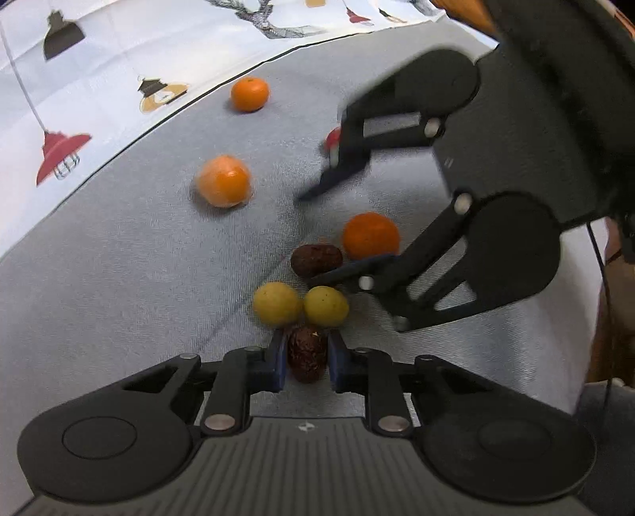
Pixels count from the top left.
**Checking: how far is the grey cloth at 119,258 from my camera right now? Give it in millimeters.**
Around 177 millimeters

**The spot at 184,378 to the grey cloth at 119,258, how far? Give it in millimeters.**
Around 144 millimeters

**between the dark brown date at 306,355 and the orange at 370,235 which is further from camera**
The orange

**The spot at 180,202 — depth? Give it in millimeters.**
Around 203 millimeters

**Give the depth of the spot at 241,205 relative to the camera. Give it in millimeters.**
Around 205 millimeters

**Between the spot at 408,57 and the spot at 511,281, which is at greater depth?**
The spot at 408,57

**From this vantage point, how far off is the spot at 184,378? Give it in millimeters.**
Around 77 millimeters

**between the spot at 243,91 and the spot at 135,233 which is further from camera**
The spot at 243,91

